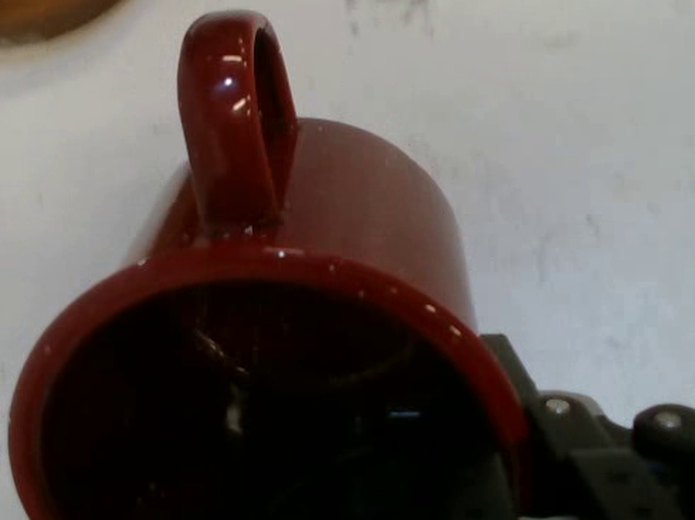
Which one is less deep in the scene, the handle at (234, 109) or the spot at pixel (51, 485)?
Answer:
The handle at (234, 109).
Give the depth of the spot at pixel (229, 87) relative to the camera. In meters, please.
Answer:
0.126 meters.
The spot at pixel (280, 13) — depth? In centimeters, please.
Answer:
36.5 centimeters.
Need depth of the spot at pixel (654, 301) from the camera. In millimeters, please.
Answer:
297 millimeters.
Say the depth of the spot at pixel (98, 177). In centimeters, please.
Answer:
35.1 centimeters.
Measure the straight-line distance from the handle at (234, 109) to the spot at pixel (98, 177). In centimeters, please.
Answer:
24.1 centimeters.
